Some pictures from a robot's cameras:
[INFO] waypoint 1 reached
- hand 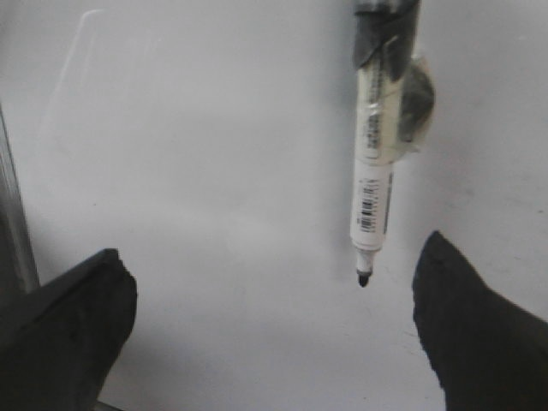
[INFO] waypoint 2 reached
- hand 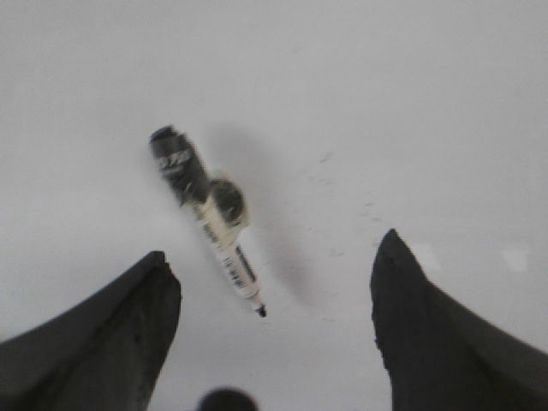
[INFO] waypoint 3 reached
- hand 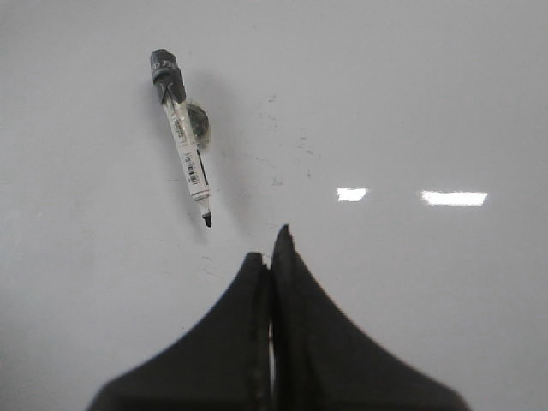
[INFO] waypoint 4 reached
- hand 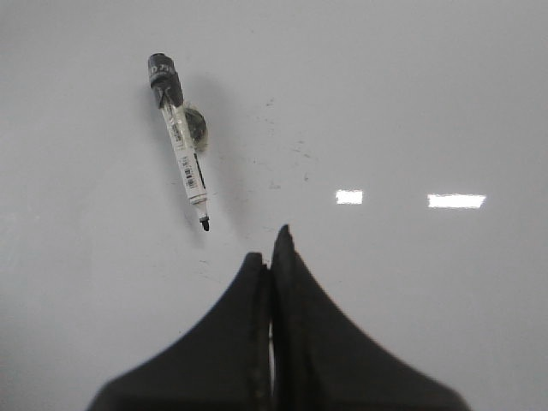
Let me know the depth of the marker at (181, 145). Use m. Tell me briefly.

Somewhere near 0.311 m.

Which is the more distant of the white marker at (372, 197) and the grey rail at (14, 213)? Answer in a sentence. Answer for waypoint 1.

That would be the grey rail.

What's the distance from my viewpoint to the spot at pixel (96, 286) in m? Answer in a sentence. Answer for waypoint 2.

That's 0.311 m.

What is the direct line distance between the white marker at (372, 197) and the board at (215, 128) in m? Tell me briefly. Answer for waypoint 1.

Just about 0.086 m.

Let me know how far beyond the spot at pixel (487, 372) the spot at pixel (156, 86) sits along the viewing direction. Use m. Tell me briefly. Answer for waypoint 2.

Looks like 0.172 m.

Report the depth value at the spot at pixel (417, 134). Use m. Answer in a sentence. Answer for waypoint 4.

That's 0.325 m.

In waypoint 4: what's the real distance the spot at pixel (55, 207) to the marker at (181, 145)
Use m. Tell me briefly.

Straight line: 0.123 m.

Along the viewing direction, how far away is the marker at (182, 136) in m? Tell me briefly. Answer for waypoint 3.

About 0.311 m from the camera.

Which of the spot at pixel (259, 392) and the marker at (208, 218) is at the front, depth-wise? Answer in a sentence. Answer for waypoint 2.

The marker at (208, 218) is the nearer one.

